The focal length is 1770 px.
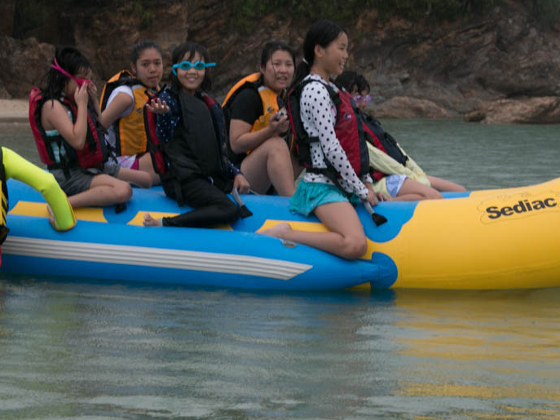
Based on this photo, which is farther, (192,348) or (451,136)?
(451,136)

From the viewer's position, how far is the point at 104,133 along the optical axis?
9.72 meters

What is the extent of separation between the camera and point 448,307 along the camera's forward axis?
787 cm

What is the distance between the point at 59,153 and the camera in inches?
362

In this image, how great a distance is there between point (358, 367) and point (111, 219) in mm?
3562

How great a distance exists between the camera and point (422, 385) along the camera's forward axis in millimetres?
5280

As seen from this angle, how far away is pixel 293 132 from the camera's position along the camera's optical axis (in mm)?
8772

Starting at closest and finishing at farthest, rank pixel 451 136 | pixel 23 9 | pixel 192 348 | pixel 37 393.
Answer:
pixel 37 393 → pixel 192 348 → pixel 451 136 → pixel 23 9

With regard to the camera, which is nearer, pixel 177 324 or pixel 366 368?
pixel 366 368

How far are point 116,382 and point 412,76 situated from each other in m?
47.5

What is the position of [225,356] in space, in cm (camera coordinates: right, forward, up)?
(-18, 586, -49)

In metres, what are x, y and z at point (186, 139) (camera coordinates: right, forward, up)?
(-0.47, 8.91, 0.35)

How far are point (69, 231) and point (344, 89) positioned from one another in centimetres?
183

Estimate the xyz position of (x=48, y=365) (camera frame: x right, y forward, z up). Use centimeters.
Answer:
(-72, 554, -49)

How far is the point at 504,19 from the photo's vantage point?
2142 inches

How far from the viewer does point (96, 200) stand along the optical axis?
9.01m

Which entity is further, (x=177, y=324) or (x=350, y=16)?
(x=350, y=16)

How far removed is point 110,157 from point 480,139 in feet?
76.1

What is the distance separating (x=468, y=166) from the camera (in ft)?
72.1

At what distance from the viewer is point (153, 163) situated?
30.0 ft

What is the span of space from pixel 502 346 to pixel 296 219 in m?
2.61

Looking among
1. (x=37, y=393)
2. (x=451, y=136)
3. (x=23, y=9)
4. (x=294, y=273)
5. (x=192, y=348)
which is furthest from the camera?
(x=23, y=9)

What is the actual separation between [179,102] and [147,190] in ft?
2.52
